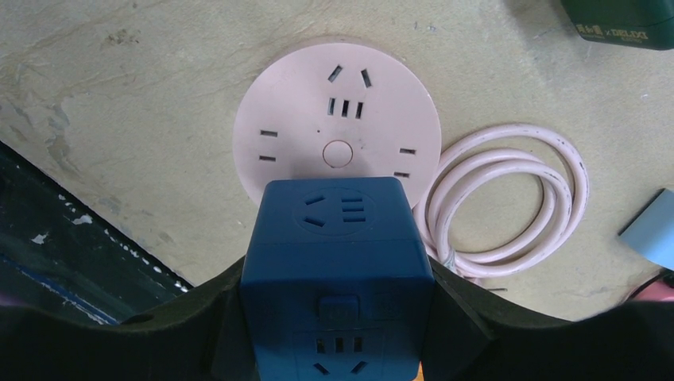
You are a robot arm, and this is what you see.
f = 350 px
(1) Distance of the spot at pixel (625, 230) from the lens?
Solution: roughly 235 millimetres
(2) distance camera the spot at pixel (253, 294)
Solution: roughly 95 millimetres
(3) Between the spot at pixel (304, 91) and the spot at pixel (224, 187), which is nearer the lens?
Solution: the spot at pixel (304, 91)
